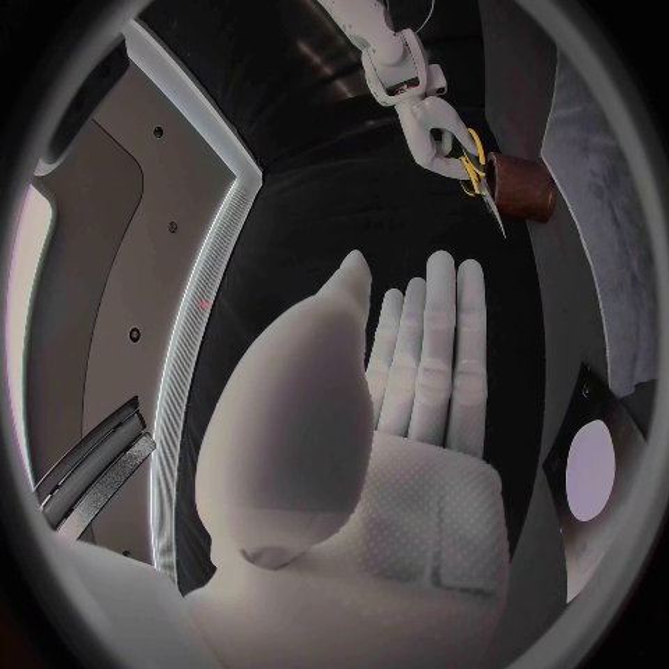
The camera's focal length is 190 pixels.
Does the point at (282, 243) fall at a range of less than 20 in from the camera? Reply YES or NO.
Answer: NO
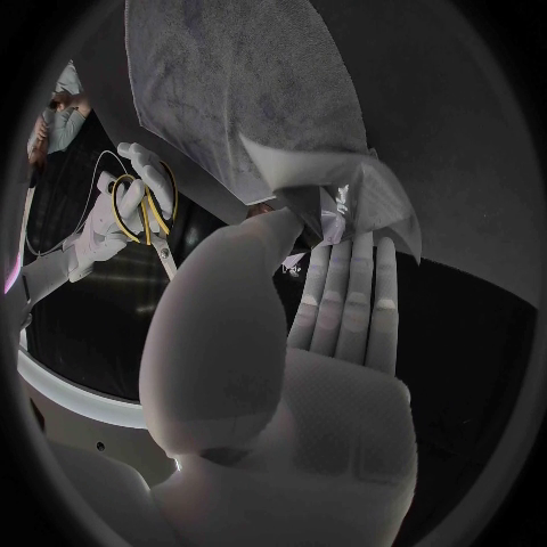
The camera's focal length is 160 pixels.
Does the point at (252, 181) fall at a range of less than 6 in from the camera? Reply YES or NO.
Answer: NO
